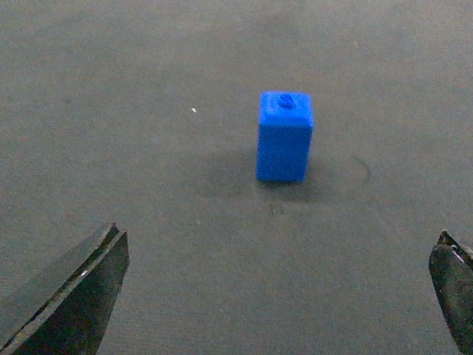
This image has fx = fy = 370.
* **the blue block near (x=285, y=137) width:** 1.7 inches.
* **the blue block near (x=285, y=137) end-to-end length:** 3.2 inches.
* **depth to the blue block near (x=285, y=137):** 12.1 inches.
